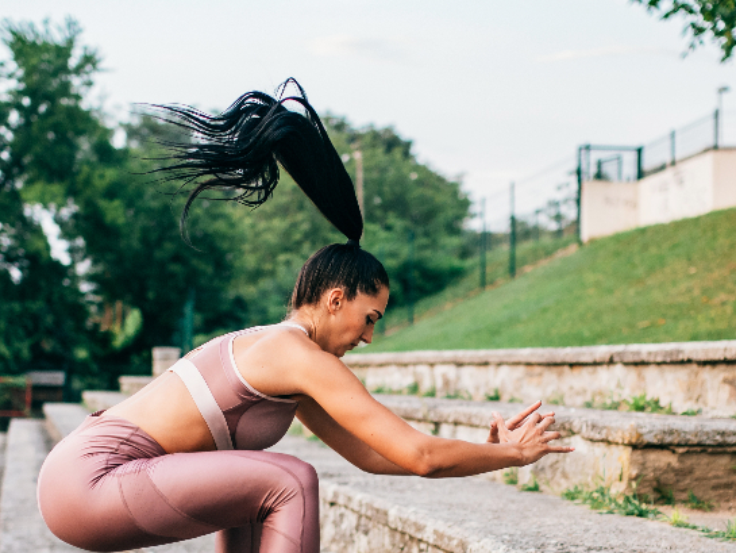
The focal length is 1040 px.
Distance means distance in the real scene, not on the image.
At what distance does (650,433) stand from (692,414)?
1204 mm

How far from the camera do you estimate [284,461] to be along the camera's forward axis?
6.98 ft

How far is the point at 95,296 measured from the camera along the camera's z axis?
36.2 metres

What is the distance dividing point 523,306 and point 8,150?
2340cm

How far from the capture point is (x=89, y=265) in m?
36.5

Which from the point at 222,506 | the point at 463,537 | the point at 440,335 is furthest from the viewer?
the point at 440,335

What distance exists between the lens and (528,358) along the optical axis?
21.8 ft

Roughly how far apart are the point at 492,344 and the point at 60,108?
25.4 meters

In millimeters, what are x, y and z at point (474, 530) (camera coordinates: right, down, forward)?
(334, 795, 3170)

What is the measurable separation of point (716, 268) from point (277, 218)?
41.3 metres

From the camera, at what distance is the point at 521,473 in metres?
4.83

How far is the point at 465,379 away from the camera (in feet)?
26.0

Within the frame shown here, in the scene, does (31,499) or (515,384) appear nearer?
(515,384)

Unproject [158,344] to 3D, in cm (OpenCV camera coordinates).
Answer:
(-730, 243, 3689)

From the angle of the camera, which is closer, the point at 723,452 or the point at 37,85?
the point at 723,452

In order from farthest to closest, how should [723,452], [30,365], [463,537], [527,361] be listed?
[30,365], [527,361], [723,452], [463,537]

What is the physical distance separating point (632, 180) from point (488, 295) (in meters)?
4.46

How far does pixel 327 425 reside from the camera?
2357 mm

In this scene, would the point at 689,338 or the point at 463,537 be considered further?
the point at 689,338

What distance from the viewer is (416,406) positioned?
21.4 feet

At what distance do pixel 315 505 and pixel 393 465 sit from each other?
182mm

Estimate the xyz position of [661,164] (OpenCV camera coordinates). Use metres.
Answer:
(6.46, -2.44, 22.81)

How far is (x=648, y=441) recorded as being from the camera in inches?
147
